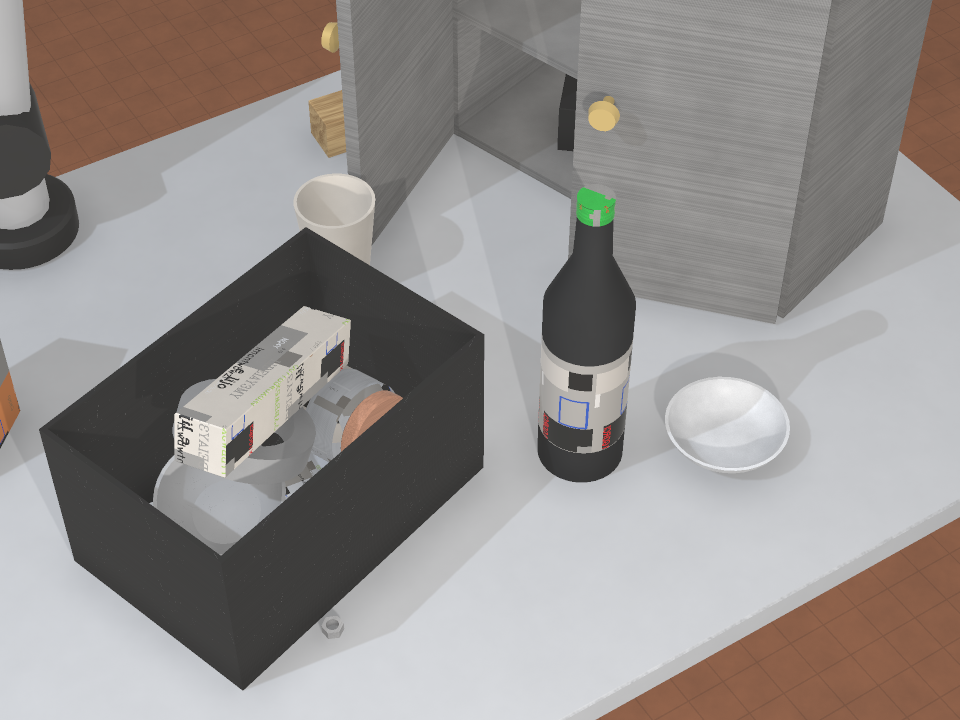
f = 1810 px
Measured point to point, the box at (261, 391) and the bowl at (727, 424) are 1.5 ft apart.
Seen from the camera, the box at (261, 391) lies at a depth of 4.5 ft.
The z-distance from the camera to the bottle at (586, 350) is 4.8 ft.
